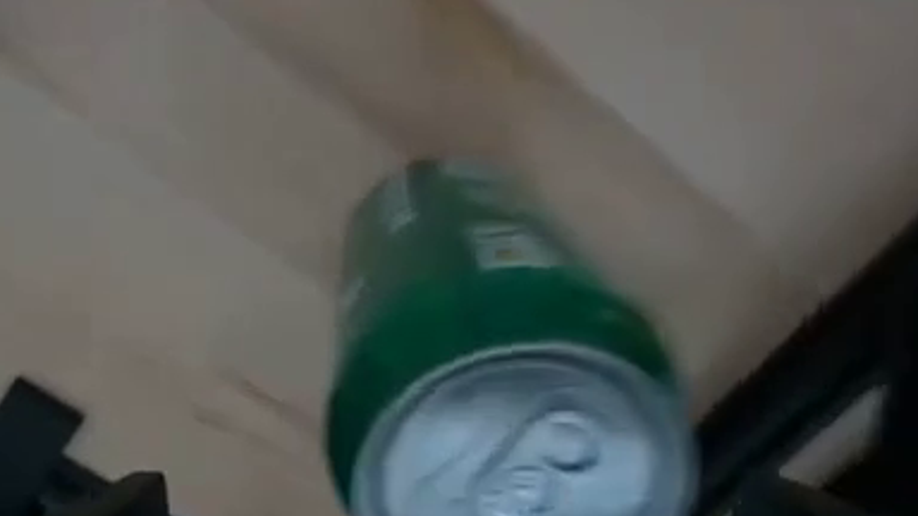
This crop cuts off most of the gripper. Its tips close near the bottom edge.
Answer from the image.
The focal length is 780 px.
Query: How far is the can at (x=510, y=433) laterally from where the fingertips are? Measure in millimeters. Reply in plain English.
Result: Seen from the wrist camera, the can at (x=510, y=433) is offset from the fingertips by 12 millimeters to the right.
Query: How far vertically does the can at (x=510, y=433) sit from the gripper's forward line, in the gripper's own frame? Measure in millimeters. Reply in plain English.
Result: Relative to where the jaws point in the wrist view, the can at (x=510, y=433) is 3 millimeters up.
Query: At what distance from the camera does the can at (x=510, y=433) appear? Measure in millimeters. Reply in plain English.
Result: In camera coordinates, the can at (x=510, y=433) has a depth of 120 millimeters.
